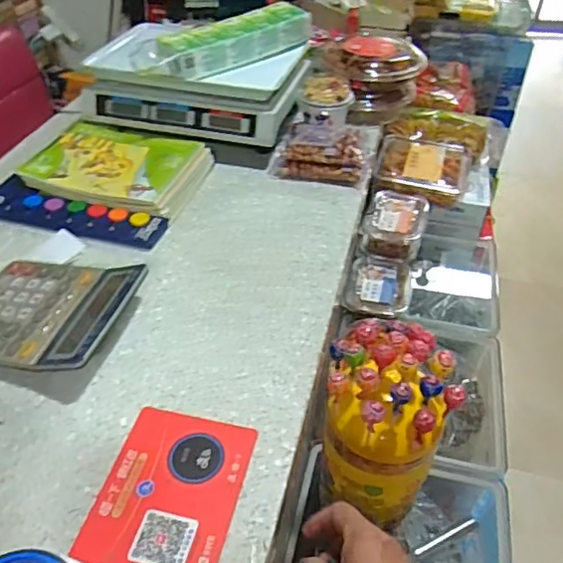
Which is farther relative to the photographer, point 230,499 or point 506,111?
point 506,111

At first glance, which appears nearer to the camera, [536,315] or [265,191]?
[265,191]

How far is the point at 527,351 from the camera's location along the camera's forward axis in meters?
1.770

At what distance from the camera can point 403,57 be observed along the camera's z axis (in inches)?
40.70

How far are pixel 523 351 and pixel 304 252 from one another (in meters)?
1.288

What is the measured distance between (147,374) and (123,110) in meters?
0.530

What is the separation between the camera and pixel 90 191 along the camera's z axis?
83.2 centimetres

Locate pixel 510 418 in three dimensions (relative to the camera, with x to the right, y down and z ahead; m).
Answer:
(0.733, 0.437, 1.792)

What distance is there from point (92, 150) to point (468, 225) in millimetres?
890

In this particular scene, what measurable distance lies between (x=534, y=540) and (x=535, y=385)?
1.701 feet

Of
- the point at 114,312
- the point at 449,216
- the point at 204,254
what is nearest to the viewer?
the point at 114,312

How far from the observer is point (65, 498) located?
19.37 inches

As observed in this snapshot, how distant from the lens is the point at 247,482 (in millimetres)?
503

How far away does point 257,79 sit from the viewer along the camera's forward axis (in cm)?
91.7

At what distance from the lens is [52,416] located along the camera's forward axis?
0.559 m

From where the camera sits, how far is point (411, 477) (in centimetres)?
69.2

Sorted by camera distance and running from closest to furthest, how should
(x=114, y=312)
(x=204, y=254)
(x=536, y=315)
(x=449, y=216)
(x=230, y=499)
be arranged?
1. (x=230, y=499)
2. (x=114, y=312)
3. (x=204, y=254)
4. (x=449, y=216)
5. (x=536, y=315)

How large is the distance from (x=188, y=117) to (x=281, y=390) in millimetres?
530

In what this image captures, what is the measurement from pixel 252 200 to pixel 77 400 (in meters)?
0.409

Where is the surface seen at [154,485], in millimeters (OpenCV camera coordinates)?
(-114, 183, 502)

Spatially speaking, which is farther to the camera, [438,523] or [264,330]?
[438,523]

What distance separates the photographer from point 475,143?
1358mm

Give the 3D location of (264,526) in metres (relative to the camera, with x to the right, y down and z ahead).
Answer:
(-0.015, 0.207, 0.473)
